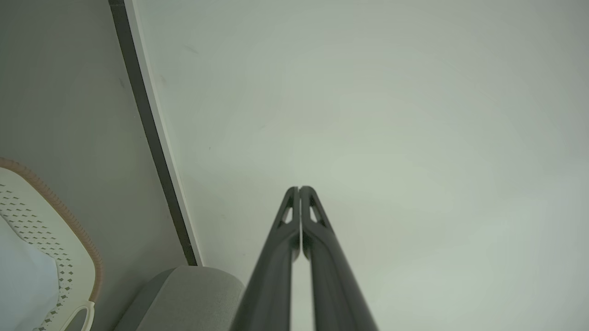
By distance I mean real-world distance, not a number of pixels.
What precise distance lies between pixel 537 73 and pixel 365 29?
19.05 inches

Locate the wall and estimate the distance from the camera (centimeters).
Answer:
(391,115), 64.2 centimeters

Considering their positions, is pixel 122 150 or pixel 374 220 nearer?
pixel 122 150

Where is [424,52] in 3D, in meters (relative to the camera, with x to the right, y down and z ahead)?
(0.332, -0.319, 0.561)

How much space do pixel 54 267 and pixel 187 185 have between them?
439 millimetres

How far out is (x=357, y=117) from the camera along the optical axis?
650 mm

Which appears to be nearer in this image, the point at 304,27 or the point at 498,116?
the point at 304,27

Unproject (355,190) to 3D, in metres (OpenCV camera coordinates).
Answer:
(0.204, 0.049, 0.769)

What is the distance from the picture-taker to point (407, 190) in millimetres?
756

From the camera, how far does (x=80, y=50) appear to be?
0.469 metres

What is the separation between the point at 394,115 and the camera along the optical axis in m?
0.641

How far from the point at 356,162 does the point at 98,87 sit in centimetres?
72.5

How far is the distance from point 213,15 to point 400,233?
91.6 centimetres

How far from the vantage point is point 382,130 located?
2.184ft

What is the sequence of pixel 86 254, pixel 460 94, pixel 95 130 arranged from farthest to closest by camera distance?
pixel 460 94 → pixel 95 130 → pixel 86 254

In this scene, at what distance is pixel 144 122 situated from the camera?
67.1cm

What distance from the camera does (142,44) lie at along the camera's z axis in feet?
1.865

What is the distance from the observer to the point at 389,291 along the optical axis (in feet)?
3.323
